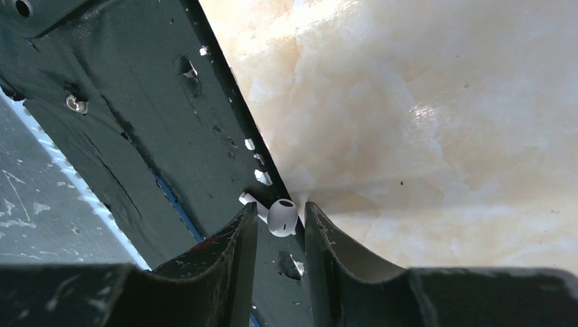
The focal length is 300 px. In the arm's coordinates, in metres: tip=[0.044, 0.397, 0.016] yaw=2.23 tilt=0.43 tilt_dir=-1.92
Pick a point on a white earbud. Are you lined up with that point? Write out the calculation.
White earbud: pixel (281, 216)
Where the gripper would land: (281, 206)
Error right in the picture ≈ 0.001 m
Error up in the picture ≈ -0.005 m
Picture right, in the arm's axes = (cos(yaw), sin(yaw)) = (cos(2.23), sin(2.23)) = (-0.612, 0.790)
Picture up, in the arm's axes = (-sin(yaw), cos(yaw)) = (-0.790, -0.612)
Move = error right · picture right + error up · picture up = 0.001 · (-0.612, 0.790) + (-0.005) · (-0.790, -0.612) = (0.003, 0.004) m
New position = tip + move = (0.044, 0.397) + (0.003, 0.004) = (0.047, 0.401) m
Length of the move = √(0.003² + 0.004²) = 0.005 m
Lined up (within 0.02 m)? 0.005 < 0.02, so yes
